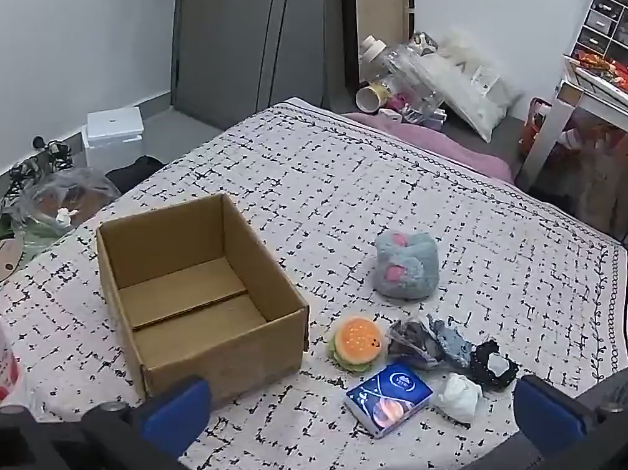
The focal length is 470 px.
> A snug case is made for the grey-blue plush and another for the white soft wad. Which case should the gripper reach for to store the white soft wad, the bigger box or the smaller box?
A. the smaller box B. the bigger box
A
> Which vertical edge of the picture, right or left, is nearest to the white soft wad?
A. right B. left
A
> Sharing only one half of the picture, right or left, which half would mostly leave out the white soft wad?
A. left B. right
A
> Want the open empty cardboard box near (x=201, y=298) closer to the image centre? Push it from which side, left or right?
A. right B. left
B
